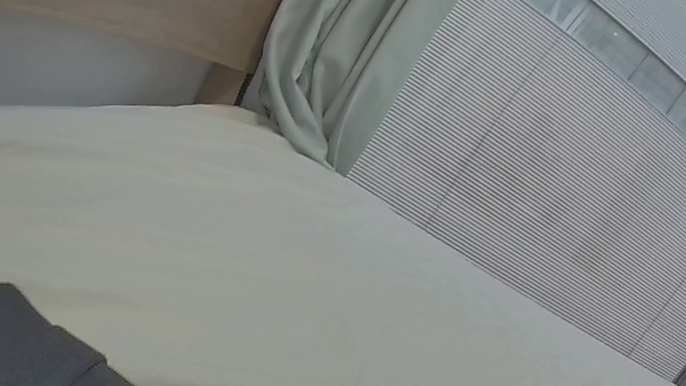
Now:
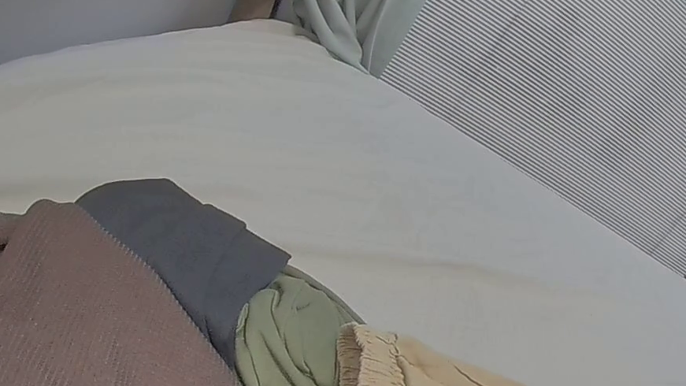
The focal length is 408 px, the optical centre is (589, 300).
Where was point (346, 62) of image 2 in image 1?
[309, 157]
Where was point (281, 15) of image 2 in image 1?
[246, 103]
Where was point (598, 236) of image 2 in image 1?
[578, 353]
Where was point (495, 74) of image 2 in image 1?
[465, 180]
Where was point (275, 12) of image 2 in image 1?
[240, 100]
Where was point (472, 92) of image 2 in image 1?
[440, 198]
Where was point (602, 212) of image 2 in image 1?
[578, 324]
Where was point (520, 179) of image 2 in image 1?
[490, 292]
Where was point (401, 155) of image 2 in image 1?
[352, 264]
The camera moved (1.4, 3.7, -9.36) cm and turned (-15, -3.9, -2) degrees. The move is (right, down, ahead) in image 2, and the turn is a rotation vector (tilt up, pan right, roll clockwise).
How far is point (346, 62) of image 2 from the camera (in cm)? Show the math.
Same point in image 1: (309, 157)
Lens distortion: too large to triangulate
Estimated depth ~ 78.2 cm
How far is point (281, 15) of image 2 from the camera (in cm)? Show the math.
Same point in image 1: (246, 103)
Lens distortion: too large to triangulate
Estimated depth ~ 67.6 cm
